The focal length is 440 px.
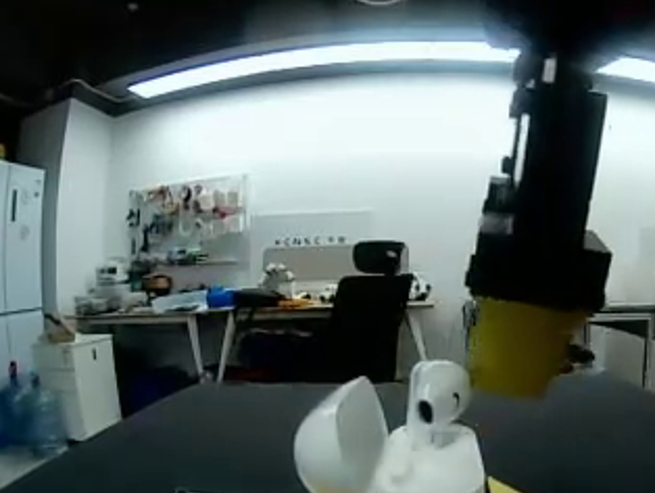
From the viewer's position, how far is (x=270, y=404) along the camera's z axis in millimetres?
551

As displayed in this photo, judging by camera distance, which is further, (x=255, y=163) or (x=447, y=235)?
(x=255, y=163)

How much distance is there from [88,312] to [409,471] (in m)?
3.484

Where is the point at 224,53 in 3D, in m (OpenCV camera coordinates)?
(-0.848, -1.462, 3.074)

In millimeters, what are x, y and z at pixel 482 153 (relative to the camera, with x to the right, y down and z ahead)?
(1081, -694, 2989)

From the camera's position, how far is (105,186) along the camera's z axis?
3688 mm

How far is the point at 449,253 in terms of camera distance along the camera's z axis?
2951 millimetres

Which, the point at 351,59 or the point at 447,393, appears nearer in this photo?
the point at 447,393

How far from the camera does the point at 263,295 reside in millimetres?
2611

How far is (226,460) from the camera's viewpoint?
368mm

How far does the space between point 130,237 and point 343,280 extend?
2389mm

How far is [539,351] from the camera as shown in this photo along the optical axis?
0.090m

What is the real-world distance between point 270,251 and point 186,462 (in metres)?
2.881

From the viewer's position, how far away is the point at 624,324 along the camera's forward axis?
205.1 cm

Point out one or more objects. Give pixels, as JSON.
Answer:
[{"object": "open case", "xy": [426, 491]}]

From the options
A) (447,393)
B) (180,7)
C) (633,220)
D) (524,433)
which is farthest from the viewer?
(180,7)

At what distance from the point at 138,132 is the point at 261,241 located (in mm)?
1682

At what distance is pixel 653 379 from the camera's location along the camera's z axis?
2014 millimetres
